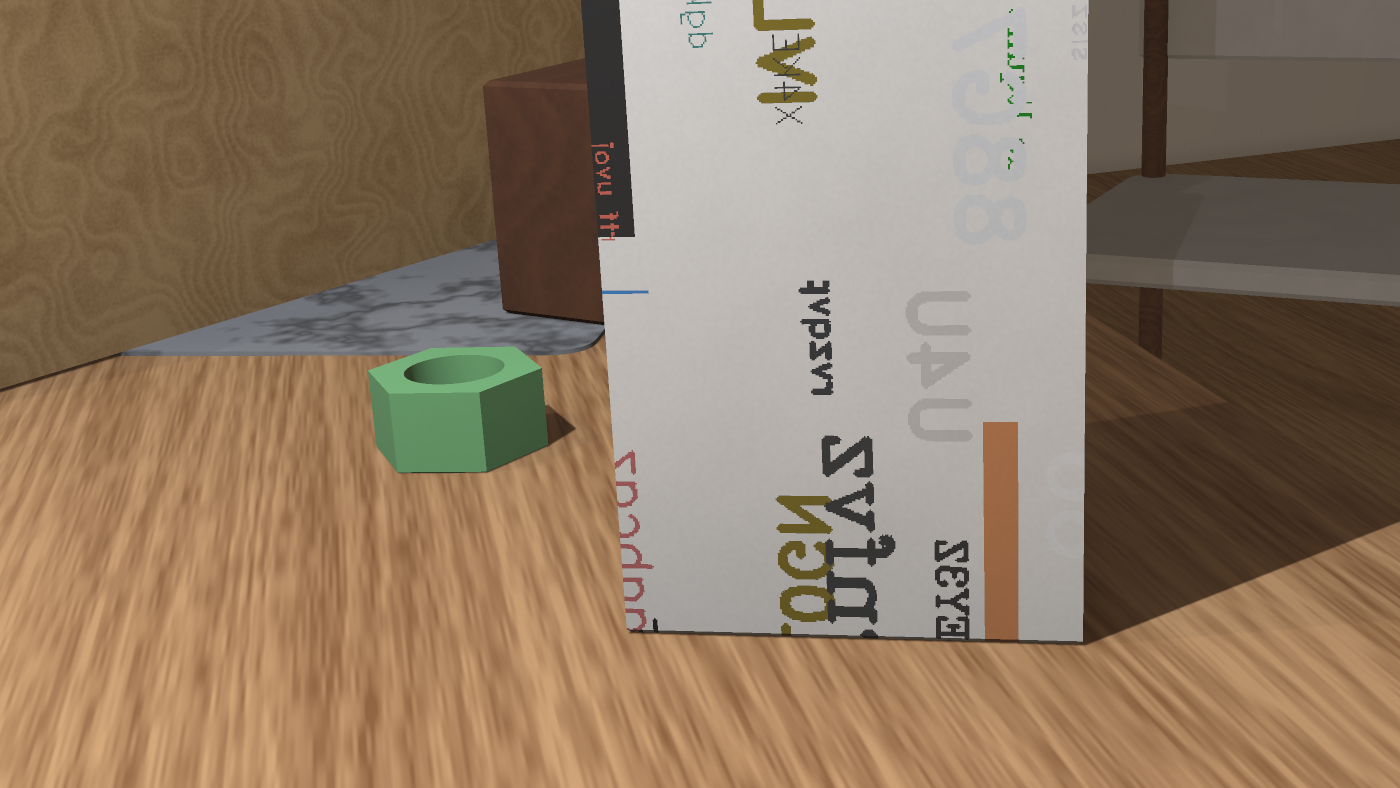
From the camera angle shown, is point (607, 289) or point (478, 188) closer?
point (607, 289)

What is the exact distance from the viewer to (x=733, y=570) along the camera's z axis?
0.949ft

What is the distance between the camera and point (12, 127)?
438mm

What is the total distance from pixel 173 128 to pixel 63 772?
0.812ft

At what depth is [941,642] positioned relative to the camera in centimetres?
28.7

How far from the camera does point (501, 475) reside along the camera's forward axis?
37.0 cm

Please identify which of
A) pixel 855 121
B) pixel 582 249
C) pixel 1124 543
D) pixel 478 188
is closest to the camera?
pixel 855 121

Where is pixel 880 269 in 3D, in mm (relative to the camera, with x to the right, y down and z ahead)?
(26, -18, 270)

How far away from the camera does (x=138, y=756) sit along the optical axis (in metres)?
0.266

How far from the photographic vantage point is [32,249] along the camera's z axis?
0.447 meters

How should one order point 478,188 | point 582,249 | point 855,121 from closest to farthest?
point 855,121, point 582,249, point 478,188

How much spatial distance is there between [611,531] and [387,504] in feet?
0.159

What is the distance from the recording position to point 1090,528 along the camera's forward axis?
1.074 feet

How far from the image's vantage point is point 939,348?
272mm

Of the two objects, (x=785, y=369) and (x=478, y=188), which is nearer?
(x=785, y=369)

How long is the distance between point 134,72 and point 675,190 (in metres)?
0.240

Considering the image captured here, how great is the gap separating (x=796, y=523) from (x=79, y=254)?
0.808 ft

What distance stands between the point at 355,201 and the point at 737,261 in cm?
27.4

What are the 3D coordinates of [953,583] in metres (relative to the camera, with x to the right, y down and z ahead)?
(0.039, 0.029, 0.283)

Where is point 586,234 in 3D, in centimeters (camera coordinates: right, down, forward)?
(-2.8, -4.0, 46.3)

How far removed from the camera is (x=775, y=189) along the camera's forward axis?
0.884ft

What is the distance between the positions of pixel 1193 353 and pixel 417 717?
2.923m
